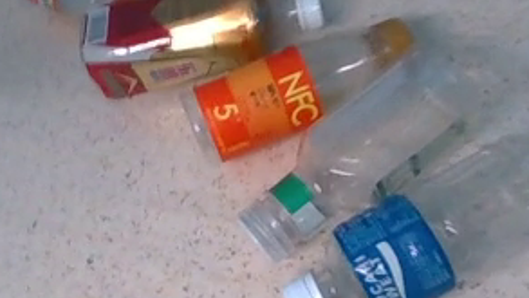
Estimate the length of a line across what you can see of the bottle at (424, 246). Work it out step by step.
Physical size: about 5.7 cm
Edges: (397, 195), (447, 289)
Size in the image = sqrt((447 - 397)^2 + (289 - 195)^2) = 106 px
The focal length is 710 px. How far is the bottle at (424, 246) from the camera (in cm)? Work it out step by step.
Depth = focal length * physical size / size in the image = 710 * 5.7 / 106 = 38.2 cm
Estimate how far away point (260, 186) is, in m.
0.501
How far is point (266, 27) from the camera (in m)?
0.514
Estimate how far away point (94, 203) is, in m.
0.549
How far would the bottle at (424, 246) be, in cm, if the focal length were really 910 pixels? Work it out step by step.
Depth = focal length * physical size / size in the image = 910 * 5.7 / 106 = 48.9 cm
